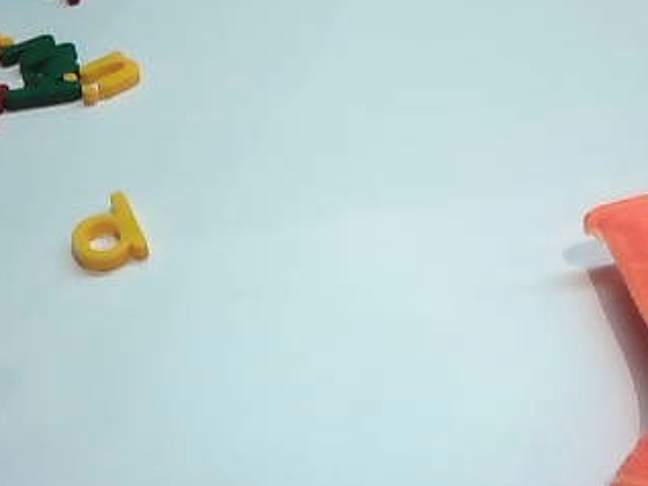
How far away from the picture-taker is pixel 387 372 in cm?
27.8

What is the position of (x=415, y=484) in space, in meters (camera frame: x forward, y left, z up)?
(0.250, -0.025, -0.064)

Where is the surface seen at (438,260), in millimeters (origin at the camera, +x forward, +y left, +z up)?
(310, -38, -6)

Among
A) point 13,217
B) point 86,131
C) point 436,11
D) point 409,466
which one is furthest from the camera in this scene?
point 436,11

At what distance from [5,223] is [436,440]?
0.568ft

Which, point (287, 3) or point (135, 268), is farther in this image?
point (287, 3)

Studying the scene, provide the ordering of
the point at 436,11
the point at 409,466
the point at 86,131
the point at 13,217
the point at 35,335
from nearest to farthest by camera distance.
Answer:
1. the point at 409,466
2. the point at 35,335
3. the point at 13,217
4. the point at 86,131
5. the point at 436,11

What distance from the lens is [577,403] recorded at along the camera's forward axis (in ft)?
0.873

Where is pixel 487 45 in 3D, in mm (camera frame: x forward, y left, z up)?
(405, -73, 88)

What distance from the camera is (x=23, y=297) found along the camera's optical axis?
0.308 m

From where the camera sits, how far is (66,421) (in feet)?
0.891

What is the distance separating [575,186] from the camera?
33.4 centimetres

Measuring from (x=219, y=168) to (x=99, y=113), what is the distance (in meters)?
0.065

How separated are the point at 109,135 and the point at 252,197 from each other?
7.1 centimetres

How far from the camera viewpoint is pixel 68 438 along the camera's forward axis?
0.267 metres

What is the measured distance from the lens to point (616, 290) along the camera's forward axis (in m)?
0.296

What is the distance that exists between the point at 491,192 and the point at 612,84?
8.9 cm

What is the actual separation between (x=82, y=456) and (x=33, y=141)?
0.152 m

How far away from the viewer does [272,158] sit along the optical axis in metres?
0.354

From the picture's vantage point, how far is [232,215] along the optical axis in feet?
1.088

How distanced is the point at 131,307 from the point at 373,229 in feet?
0.279

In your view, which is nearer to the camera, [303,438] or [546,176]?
[303,438]

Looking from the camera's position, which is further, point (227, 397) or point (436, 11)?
point (436, 11)
